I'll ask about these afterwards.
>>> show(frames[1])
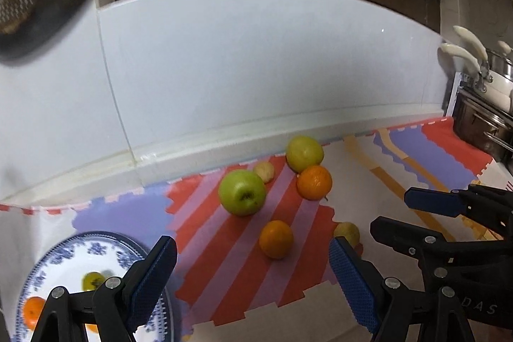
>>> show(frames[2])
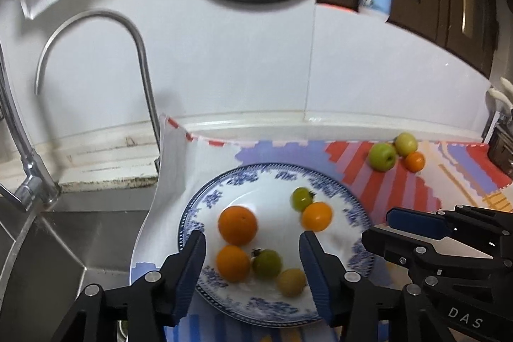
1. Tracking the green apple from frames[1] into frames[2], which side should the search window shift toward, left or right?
right
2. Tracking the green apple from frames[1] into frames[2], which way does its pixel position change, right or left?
right
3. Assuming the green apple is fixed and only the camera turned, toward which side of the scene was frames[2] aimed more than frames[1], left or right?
left
